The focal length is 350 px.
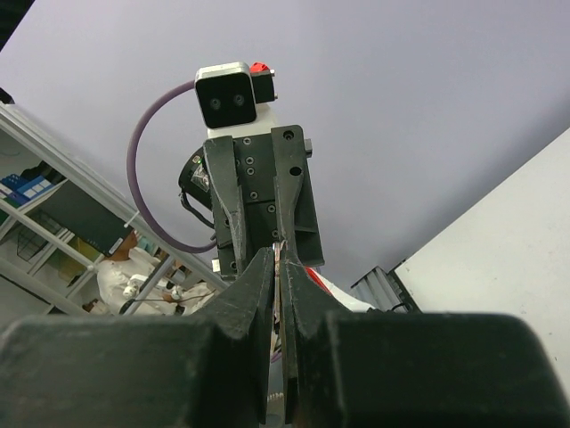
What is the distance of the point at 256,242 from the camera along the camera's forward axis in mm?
247

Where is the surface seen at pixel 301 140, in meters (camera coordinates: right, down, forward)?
(0.013, -0.051, 0.248)

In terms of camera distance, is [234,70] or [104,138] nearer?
[234,70]

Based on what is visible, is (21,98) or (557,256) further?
(21,98)

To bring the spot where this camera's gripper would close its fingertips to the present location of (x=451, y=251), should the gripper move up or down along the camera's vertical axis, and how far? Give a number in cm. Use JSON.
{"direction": "down", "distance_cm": 6.5}

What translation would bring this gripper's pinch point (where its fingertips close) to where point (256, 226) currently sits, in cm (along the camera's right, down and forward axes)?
(-1.6, -0.9, 9.9)

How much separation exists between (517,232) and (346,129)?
394 millimetres

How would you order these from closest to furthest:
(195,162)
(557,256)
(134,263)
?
1. (195,162)
2. (557,256)
3. (134,263)

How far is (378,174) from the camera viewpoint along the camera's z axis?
0.808 metres

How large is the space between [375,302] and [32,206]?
8.500ft

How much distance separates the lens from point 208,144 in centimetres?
25.0

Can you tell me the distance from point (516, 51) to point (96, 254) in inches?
110.05

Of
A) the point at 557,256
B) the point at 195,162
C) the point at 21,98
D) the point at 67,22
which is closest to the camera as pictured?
the point at 195,162

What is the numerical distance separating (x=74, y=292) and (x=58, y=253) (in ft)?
1.063

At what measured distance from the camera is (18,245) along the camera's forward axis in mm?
2604

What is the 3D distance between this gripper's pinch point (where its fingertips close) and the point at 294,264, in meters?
0.030

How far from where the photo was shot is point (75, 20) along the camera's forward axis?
2.077 feet

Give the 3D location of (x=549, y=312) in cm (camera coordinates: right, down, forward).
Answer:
(41.4, 15.4, 53.8)

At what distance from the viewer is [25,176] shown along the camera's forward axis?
2.679 meters

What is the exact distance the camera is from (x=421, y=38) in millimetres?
700

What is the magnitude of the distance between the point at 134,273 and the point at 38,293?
168.1 centimetres

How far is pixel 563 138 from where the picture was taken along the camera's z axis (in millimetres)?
746

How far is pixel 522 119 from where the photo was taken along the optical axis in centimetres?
78.5

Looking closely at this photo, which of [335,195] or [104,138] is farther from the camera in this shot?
[335,195]

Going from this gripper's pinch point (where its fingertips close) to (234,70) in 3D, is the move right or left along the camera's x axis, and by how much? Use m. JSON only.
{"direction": "left", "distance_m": 0.032}

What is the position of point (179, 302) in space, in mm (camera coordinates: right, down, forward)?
(-443, 383, 1494)

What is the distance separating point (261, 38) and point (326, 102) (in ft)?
0.590
